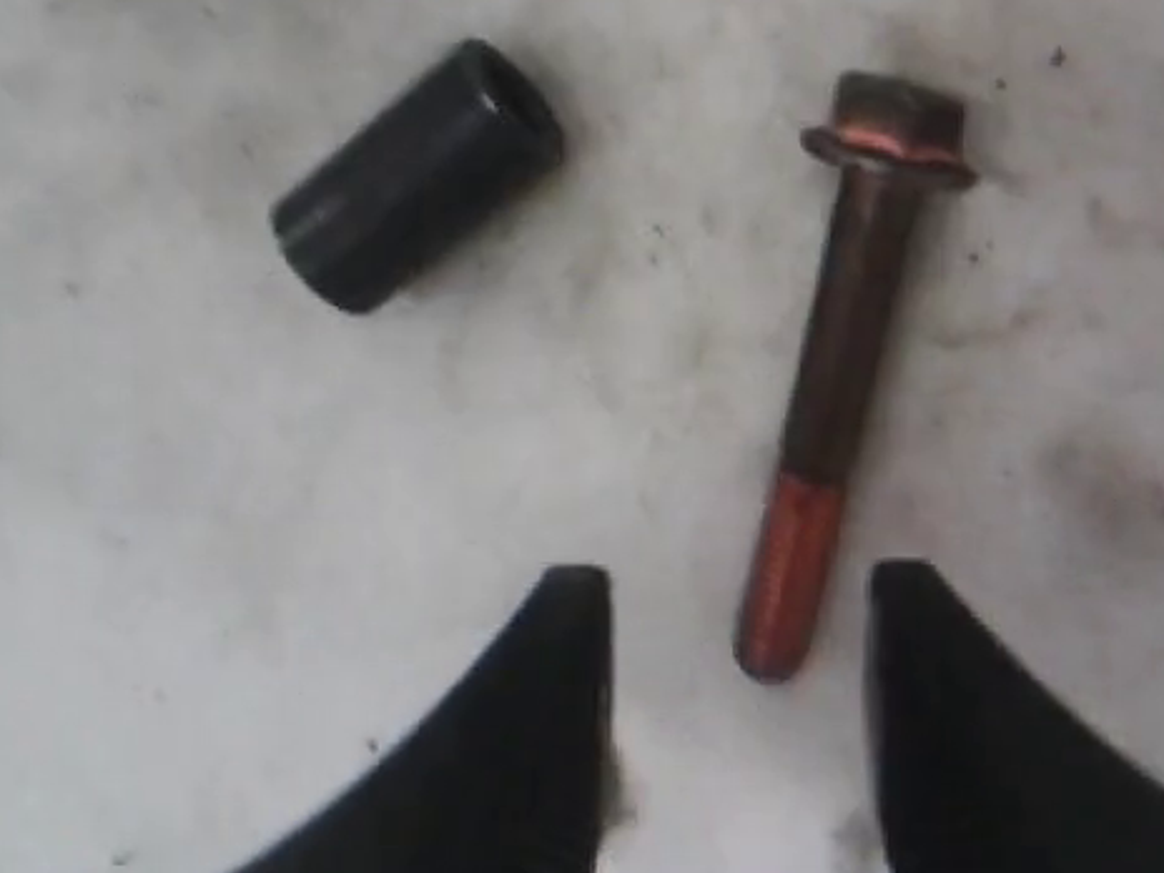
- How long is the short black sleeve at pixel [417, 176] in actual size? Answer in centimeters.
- 3.7 centimeters
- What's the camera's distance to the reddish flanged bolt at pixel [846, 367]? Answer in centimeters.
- 14.3 centimeters
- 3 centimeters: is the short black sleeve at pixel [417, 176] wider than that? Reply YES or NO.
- NO
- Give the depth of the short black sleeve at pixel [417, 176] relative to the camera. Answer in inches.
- 5.7 inches
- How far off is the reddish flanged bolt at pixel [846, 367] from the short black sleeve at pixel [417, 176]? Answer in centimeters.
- 5.5 centimeters
